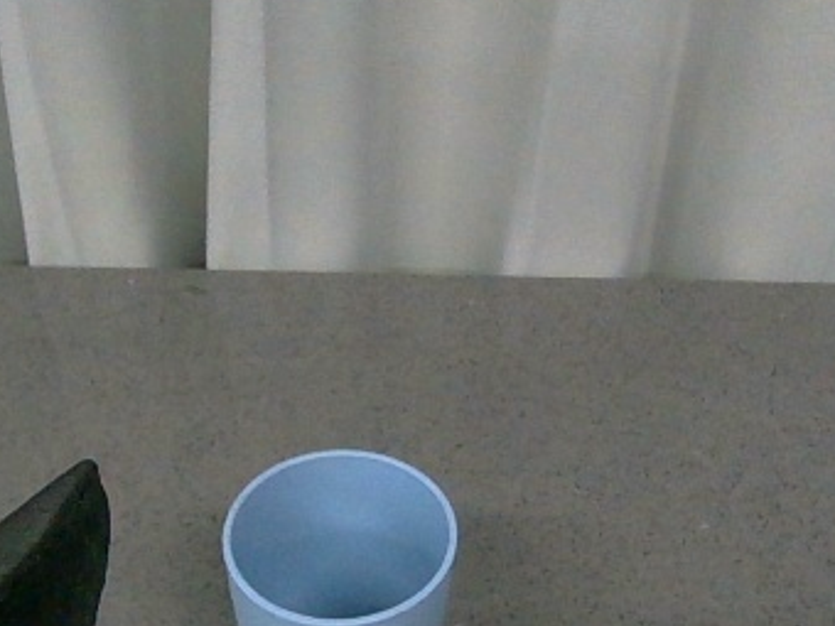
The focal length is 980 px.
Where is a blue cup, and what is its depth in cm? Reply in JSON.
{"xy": [342, 536], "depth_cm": 37.9}
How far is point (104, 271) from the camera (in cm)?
67.9
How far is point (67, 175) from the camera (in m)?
0.629
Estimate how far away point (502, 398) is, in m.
0.558
